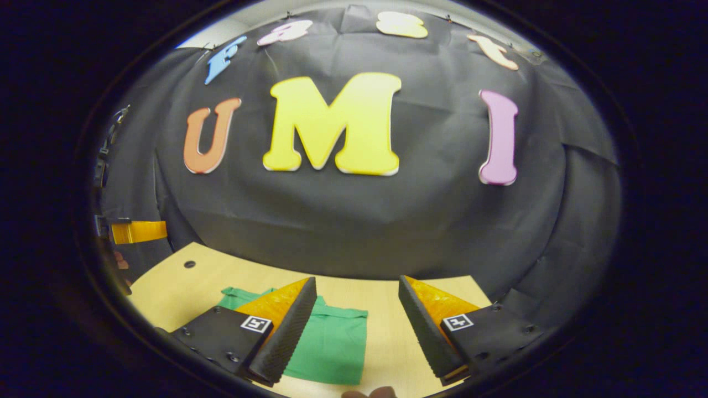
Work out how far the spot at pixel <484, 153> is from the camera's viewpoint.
354 mm
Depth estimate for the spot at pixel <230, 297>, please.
324 mm
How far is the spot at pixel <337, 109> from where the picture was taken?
373 mm
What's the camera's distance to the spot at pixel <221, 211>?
450 mm
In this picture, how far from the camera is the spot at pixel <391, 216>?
424 mm
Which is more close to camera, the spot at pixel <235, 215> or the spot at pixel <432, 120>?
The spot at pixel <432, 120>
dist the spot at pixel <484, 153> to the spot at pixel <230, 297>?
805 mm
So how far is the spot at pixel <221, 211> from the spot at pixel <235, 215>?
60 mm
